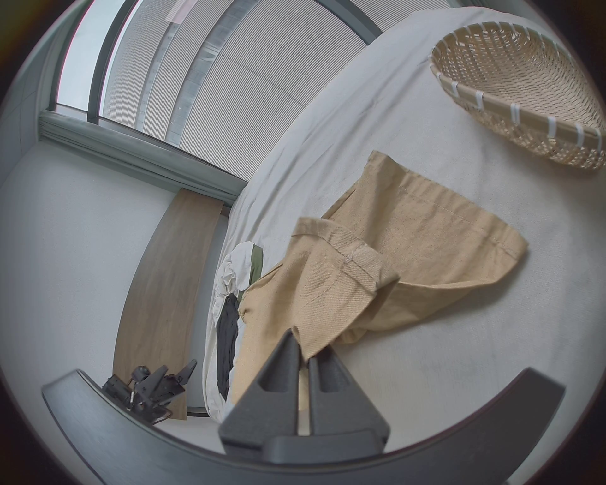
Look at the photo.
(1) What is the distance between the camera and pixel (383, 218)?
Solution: 19.5 centimeters
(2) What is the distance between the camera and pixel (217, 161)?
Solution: 112.7 centimeters
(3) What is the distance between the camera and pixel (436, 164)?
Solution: 15.5 centimeters
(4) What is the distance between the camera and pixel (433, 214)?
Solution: 14.9 centimeters
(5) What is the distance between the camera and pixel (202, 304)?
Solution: 84.7 centimeters
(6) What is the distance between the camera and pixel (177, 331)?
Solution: 66.5 centimeters
